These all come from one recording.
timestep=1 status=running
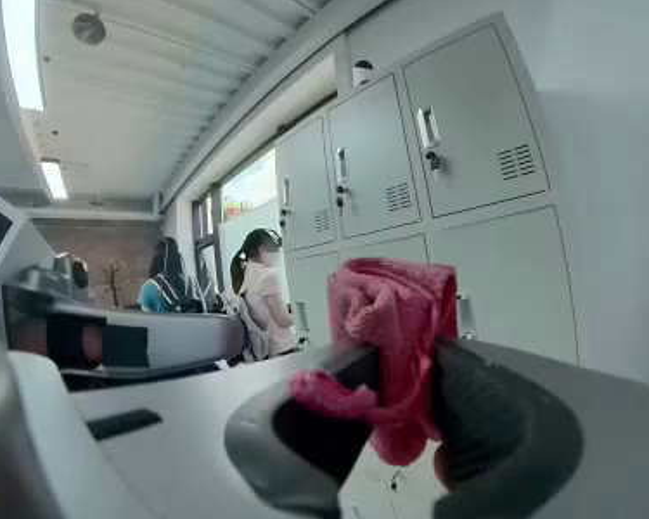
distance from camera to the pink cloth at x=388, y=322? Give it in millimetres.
99 millimetres.
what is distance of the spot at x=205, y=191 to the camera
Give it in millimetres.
3346 millimetres.
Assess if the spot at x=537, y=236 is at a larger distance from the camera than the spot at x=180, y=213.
No.
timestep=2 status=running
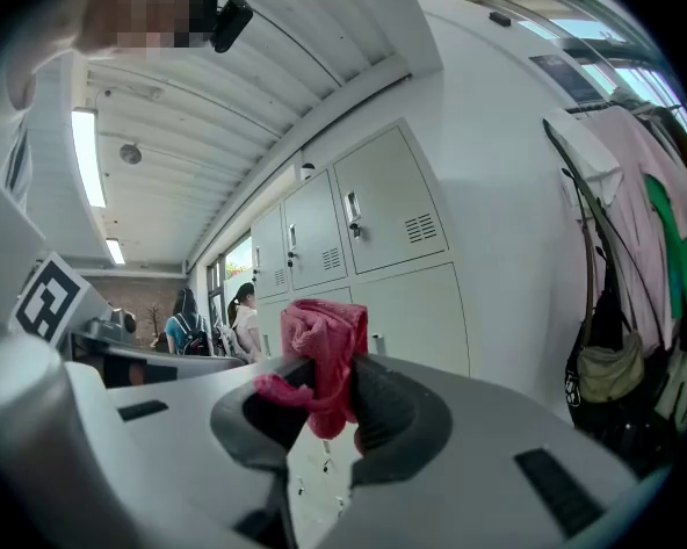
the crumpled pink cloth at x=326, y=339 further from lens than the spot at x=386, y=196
No.
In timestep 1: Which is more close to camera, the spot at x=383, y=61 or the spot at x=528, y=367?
The spot at x=528, y=367.
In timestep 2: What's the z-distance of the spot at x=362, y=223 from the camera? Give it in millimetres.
516 millimetres.
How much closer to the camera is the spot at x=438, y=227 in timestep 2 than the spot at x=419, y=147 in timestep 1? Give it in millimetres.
151 millimetres.
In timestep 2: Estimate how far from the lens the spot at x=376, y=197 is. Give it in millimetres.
490 millimetres.
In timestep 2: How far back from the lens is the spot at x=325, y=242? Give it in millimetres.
593 millimetres.
